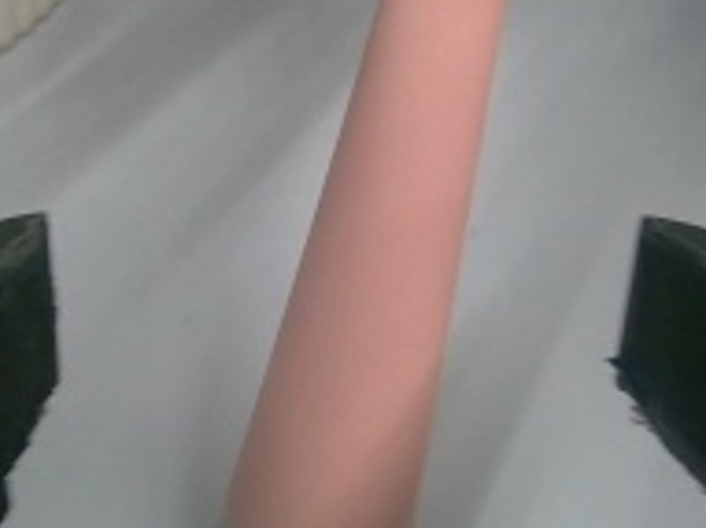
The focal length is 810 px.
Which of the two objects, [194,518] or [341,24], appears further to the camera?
[341,24]

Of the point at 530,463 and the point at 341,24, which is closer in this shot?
the point at 530,463

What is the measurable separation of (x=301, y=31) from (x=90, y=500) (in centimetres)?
14.8

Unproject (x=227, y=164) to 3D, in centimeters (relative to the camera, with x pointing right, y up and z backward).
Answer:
(-3.2, 2.5, -20.1)

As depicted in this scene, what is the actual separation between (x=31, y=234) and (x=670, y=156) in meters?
0.193

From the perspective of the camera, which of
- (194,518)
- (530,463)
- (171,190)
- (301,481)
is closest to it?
(301,481)

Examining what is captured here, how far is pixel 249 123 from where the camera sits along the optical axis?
0.211 m

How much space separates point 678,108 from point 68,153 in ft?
0.575

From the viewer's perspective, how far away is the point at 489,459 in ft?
0.559

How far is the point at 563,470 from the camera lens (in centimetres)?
17.2

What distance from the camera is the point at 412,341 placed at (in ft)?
0.401

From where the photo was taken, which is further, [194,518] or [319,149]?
[319,149]

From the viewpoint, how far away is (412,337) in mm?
122

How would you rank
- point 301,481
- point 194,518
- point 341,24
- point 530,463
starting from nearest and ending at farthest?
point 301,481 → point 194,518 → point 530,463 → point 341,24

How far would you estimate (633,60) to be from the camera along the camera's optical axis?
255 mm

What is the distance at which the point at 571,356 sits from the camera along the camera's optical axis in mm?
188

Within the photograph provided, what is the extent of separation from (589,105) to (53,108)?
152 millimetres

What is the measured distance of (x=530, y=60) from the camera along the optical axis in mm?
246

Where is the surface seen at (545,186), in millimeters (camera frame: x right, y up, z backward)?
(50, 21, -218)

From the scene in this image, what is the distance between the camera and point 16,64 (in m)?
0.207

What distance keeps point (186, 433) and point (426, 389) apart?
2.29 inches

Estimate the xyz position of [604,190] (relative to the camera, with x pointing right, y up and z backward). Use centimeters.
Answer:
(6.6, 2.0, -22.0)

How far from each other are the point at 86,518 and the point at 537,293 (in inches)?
4.43
